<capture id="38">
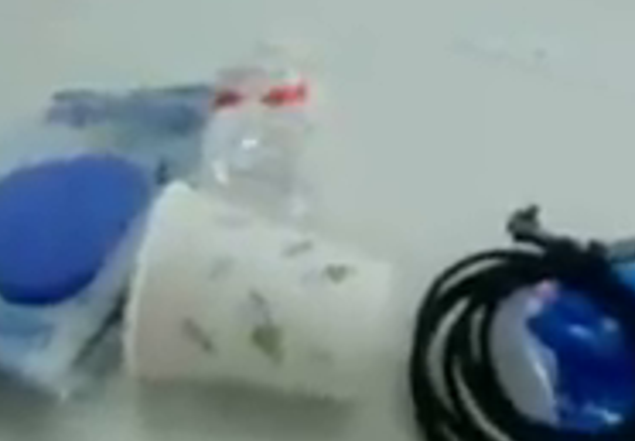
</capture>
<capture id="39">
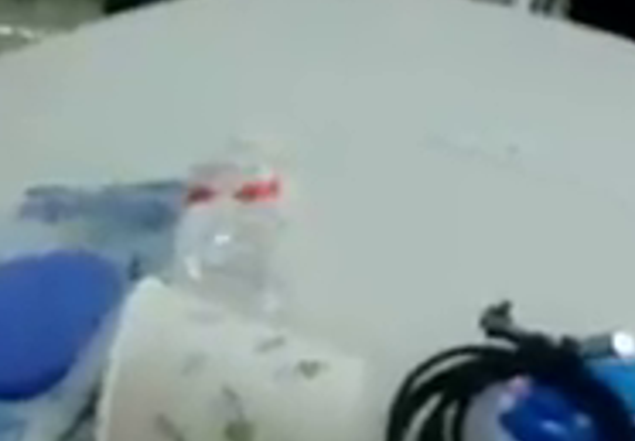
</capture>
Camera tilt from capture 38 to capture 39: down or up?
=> up
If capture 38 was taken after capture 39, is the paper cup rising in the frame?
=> yes
